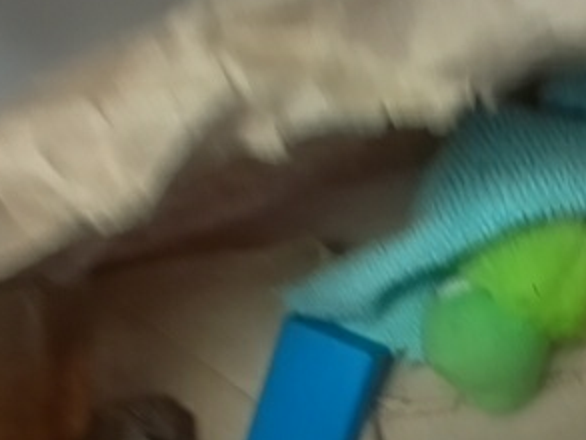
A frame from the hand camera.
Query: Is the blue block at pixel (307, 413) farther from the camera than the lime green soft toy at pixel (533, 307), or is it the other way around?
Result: The farther one is the blue block.
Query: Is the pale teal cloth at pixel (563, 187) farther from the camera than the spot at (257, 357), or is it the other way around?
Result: The farther one is the spot at (257, 357).
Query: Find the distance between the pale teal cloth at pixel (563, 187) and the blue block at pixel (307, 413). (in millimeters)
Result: 119 millimeters or so.
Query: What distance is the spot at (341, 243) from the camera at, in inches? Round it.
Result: Close to 10 inches.
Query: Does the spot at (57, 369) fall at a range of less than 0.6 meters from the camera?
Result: Yes
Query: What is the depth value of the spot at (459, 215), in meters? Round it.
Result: Approximately 0.17 meters.
